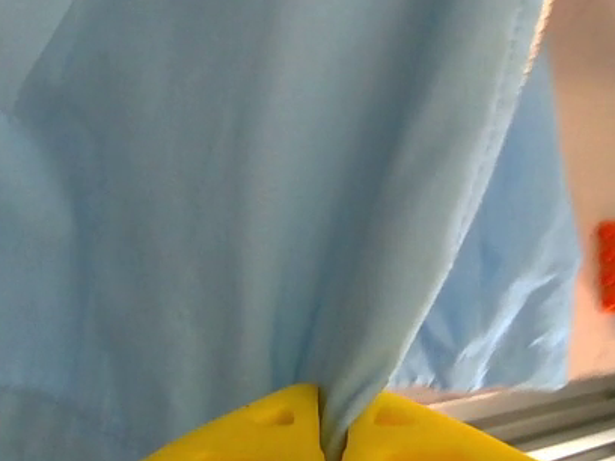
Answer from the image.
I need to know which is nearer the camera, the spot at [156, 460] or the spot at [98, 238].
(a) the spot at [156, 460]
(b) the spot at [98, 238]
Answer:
a
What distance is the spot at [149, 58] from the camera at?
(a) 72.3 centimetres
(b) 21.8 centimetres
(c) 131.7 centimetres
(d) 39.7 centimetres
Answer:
b
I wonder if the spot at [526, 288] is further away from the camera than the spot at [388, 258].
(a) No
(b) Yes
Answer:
b
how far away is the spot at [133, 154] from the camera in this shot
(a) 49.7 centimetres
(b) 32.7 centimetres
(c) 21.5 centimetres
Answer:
c
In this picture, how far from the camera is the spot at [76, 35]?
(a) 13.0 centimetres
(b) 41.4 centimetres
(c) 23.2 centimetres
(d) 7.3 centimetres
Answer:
c
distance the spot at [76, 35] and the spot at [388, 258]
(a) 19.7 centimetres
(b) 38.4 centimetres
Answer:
a
